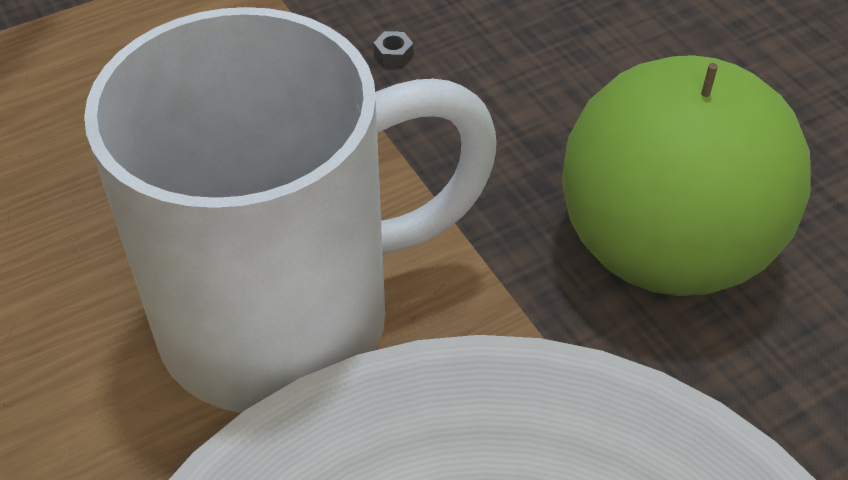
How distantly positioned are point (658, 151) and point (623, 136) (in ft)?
0.038

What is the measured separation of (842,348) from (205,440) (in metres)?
0.190

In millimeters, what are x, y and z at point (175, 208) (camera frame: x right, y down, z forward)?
(-56, -7, 249)

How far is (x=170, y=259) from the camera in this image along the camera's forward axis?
10.46 inches

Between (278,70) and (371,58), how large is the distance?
115 mm

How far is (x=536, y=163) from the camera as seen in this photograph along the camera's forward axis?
38.0 centimetres

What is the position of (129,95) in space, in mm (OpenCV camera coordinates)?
(-77, -38, 286)

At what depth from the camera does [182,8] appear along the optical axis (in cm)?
43.2

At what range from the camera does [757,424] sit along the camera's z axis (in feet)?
1.031

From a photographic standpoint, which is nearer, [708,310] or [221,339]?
[221,339]

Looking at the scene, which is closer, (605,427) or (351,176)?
(351,176)

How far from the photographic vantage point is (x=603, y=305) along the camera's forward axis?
1.119ft

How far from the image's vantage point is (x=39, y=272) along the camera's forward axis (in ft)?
1.144

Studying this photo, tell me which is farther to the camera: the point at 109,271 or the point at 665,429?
the point at 109,271

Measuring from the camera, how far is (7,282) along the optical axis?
0.346m

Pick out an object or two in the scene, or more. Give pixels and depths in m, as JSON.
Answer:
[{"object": "mug", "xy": [282, 248], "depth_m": 0.262}]

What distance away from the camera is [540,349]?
0.307 metres

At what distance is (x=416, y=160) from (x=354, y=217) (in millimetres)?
109
